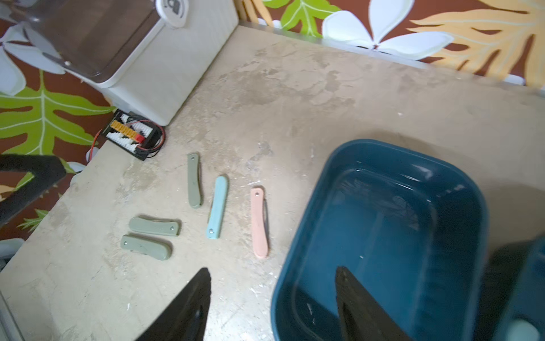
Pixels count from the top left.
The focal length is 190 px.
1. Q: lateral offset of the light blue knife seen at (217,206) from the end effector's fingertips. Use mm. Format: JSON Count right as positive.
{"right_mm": -91}
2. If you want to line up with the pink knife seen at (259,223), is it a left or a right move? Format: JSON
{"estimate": "left"}
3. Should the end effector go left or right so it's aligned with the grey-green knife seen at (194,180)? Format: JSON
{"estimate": "left"}
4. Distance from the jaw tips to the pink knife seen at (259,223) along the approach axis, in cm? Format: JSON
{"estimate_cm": 16.4}
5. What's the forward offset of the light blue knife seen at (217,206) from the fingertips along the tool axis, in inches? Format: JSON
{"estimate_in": 7.7}
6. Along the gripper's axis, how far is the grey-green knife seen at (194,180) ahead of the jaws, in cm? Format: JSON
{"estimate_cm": 23.5}
